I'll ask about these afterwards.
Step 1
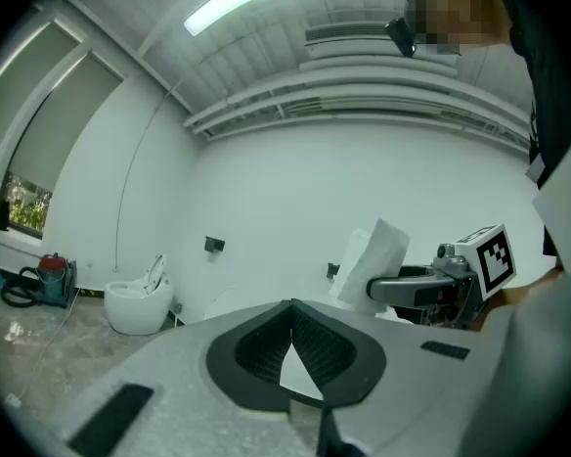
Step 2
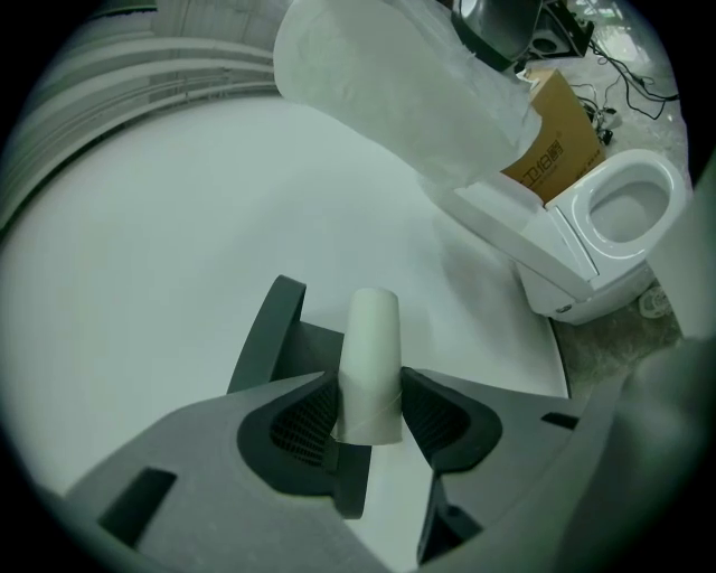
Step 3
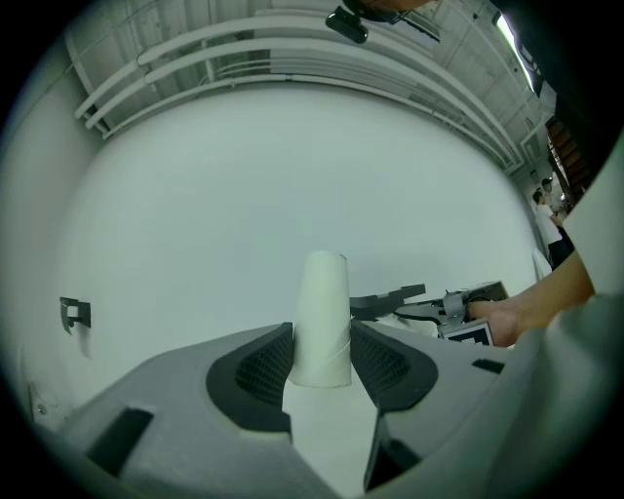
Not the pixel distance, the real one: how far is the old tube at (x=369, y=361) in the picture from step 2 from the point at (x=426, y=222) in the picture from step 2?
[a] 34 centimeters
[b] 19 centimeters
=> [a]
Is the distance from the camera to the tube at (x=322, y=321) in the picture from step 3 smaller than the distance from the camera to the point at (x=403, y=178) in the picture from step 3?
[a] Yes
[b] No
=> [a]
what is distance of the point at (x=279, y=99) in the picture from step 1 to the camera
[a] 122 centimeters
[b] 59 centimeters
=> [a]
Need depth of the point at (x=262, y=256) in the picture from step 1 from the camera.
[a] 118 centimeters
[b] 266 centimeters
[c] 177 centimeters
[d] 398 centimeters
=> [a]
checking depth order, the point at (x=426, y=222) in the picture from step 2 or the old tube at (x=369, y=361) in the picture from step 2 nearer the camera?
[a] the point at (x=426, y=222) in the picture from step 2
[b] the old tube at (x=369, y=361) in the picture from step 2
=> [b]
